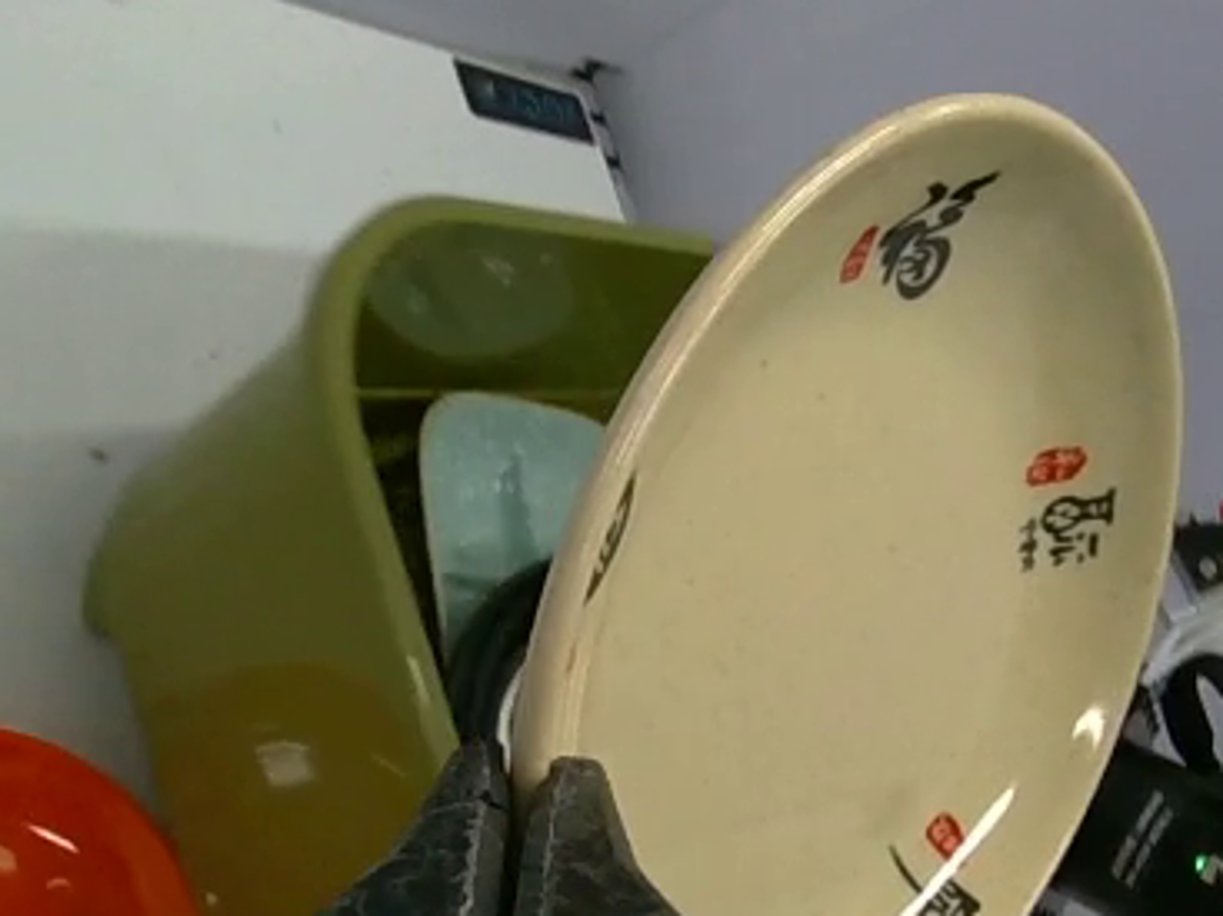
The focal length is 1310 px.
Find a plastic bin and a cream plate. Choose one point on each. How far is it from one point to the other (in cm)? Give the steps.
Plastic bin: pixel (261, 567), depth ≈ 34.7 cm
Cream plate: pixel (854, 591), depth ≈ 20.3 cm
Difference across the image ≈ 12.8 cm
Depth difference = 34.7 - 20.3 = 14.4 cm
Total distance = sqrt(difference across the image^2 + depth difference^2) = sqrt(12.8^2 + 14.4^2) = 19.3 cm
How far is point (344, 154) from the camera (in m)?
0.605
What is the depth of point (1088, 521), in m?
0.228
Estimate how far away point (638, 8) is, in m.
0.755
